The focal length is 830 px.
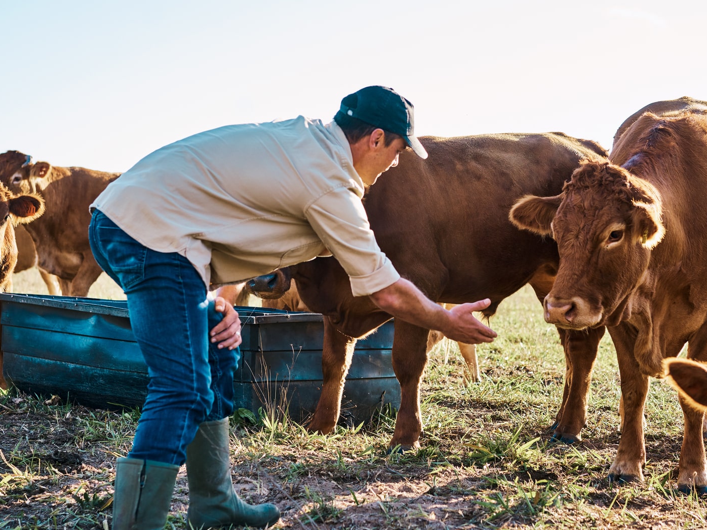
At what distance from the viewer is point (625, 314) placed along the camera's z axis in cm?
474

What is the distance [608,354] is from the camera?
9.60 m

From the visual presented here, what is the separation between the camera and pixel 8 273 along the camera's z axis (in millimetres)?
7686

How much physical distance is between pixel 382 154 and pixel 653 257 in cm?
212

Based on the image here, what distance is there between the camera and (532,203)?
4905 millimetres

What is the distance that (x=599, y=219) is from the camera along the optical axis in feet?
14.5

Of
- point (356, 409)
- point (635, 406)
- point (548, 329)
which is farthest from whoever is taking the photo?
point (548, 329)

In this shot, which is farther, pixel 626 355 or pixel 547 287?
pixel 547 287

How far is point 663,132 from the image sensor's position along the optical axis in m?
5.28

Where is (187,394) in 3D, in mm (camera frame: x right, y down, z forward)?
(-594, 467, 3000)

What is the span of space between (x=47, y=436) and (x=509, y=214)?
3237mm

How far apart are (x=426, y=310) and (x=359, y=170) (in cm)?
69

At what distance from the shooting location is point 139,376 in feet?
19.1

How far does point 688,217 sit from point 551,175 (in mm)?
1352

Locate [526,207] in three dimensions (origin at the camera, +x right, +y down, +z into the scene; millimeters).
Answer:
(1037, -345, 4930)

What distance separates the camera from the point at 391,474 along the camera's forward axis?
4.59 metres

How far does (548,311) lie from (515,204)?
1.15m

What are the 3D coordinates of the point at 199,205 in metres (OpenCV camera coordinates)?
(-0.57, -0.22, 3.14)

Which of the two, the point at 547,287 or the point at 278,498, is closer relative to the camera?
the point at 278,498

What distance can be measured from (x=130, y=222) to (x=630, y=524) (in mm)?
2640

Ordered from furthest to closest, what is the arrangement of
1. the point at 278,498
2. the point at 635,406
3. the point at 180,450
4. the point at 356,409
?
1. the point at 356,409
2. the point at 635,406
3. the point at 278,498
4. the point at 180,450

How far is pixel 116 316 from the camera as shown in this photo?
581cm

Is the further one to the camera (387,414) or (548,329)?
(548,329)
